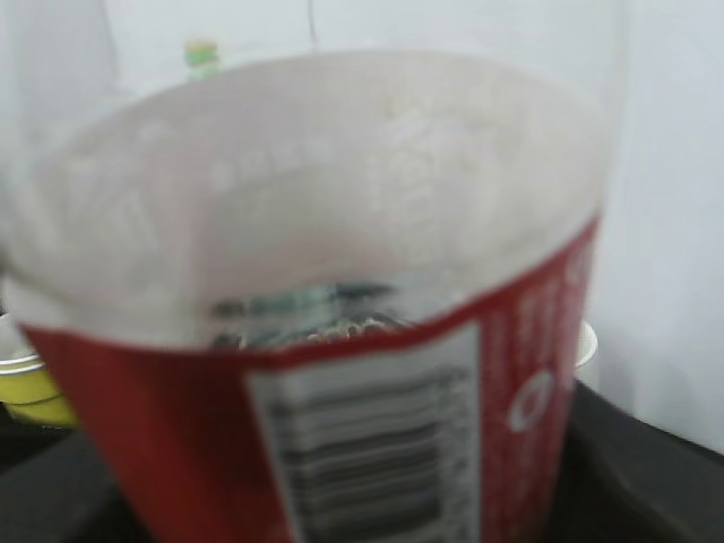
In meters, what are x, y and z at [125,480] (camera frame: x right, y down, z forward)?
(-0.028, 0.027, 0.066)

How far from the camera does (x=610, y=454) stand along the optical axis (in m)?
0.072

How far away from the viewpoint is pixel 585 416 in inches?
3.22

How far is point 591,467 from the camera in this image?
69mm

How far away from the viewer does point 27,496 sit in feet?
0.205

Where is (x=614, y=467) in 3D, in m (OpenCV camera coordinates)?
(0.031, 0.026, 0.068)

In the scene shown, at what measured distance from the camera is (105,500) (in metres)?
0.062

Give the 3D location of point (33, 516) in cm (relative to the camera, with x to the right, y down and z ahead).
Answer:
(-3.4, 2.8, 5.8)

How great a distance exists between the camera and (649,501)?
0.060m

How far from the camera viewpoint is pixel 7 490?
6.4cm

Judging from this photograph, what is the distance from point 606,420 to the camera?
8.1 cm

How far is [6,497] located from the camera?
6.2 cm
